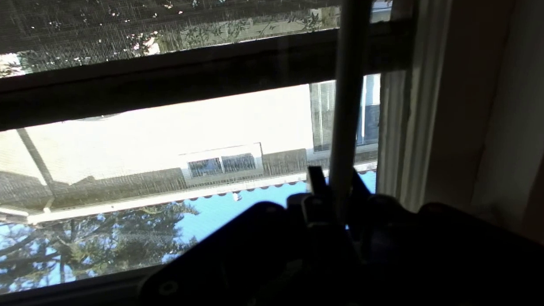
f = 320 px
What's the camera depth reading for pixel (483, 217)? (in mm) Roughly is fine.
About 214 millimetres
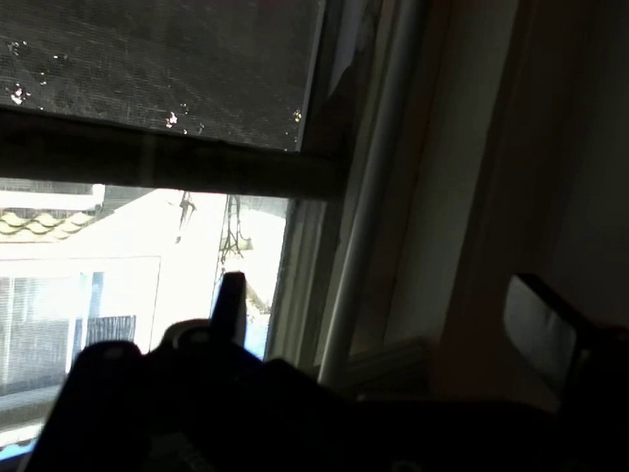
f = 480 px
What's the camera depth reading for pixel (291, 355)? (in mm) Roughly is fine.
About 363 millimetres
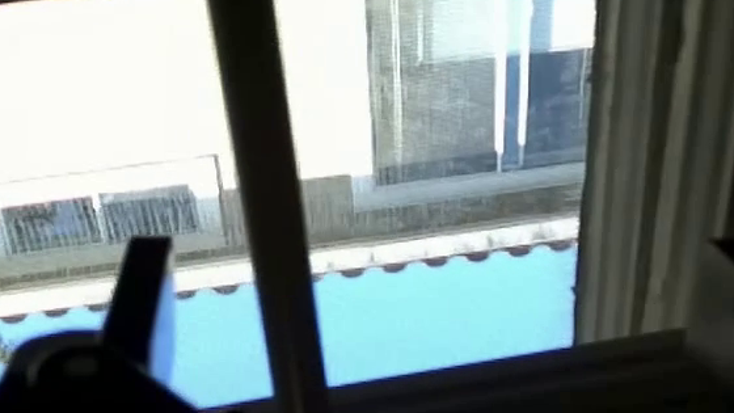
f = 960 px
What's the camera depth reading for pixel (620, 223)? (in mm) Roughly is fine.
About 318 millimetres
